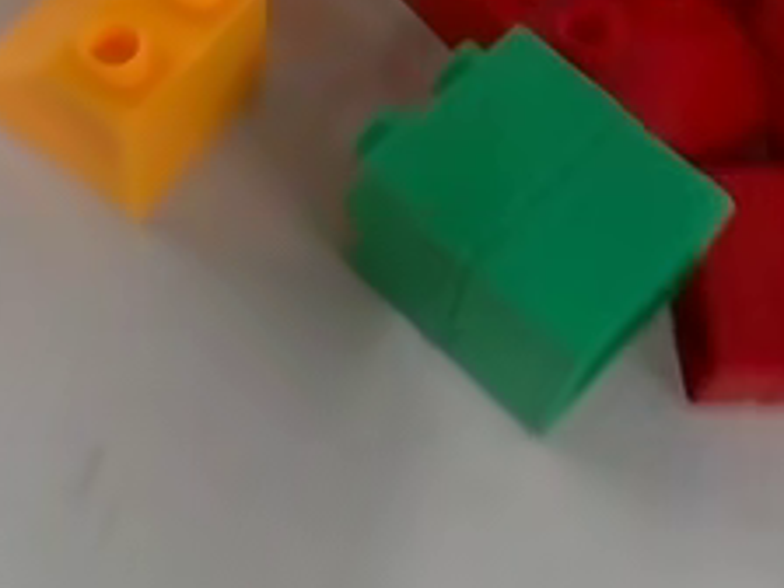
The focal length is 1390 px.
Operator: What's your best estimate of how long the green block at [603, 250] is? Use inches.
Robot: 1.6 inches
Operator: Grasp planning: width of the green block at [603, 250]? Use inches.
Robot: 0.8 inches
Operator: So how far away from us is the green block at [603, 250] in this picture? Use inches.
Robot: 6.8 inches
